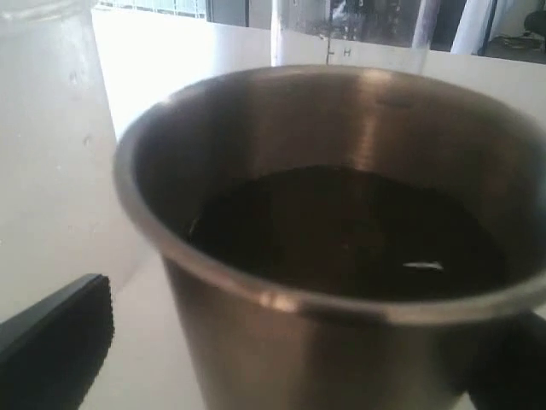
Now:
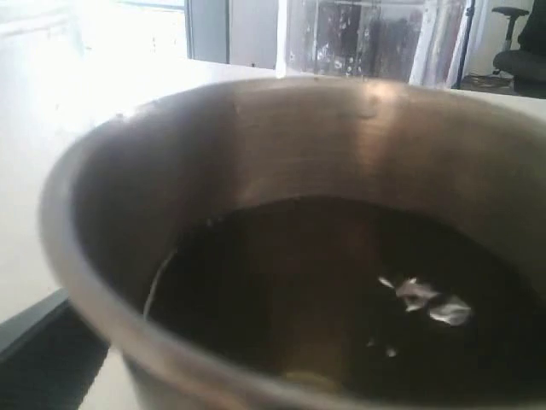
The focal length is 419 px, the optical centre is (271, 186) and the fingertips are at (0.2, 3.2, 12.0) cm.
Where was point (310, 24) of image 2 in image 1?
out of view
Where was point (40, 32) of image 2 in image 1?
[55, 15]
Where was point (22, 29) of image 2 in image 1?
[39, 14]
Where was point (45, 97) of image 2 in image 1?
[62, 70]
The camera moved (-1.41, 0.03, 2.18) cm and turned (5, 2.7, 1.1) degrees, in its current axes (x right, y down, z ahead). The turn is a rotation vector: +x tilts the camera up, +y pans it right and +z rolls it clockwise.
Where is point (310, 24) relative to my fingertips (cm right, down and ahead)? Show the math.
Match in image 1: out of view, so can't triangulate
Depth by eye ≈ 18.4 cm
Right of the camera = (x - centre x) * depth / focal length = (310 - 271) * 18.4 / 419 = 1.7 cm
Down from the camera = (y - centre y) * depth / focal length = (24 - 186) * 18.4 / 419 = -7.1 cm
From the fingertips = (right, down, depth) - fingertips = (1.7, -7.1, 18.4) - (0.2, 3.2, 12.0) = (1.5, -10.3, 6.4) cm
Between the fingers? no
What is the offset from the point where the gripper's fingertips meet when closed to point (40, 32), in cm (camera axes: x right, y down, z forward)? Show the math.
Match in image 1: (55, 15)
Lens distortion: small
With the camera's turn undone = (55, 15) rotated by (-5, -2.7, -1.1) degrees = (34, 57)
Shift in y = 57 - 32 = 25 px
Pixels from centre = 57 - 186 = -129 px
Depth = (focal length * move down - pixels from centre * move ahead) / shift = (419 * 0.03 - (-129) * 2.18) / 25 = (12.57 - (-281.22)) / 25 = 293.79 / 25 = 11.8 cm
Right of the camera = (x - centre x) * depth / focal length = (40 - 271) * 11.8 / 419 = -6.5 cm
Down from the camera = (y - centre y) * depth / focal length = (32 - 186) * 11.8 / 419 = -4.3 cm
From the fingertips = (right, down, depth) - fingertips = (-6.5, -4.3, 11.8) - (0.2, 3.2, 12.0) = (-6.7, -7.5, -0.2) cm
Between the fingers? no
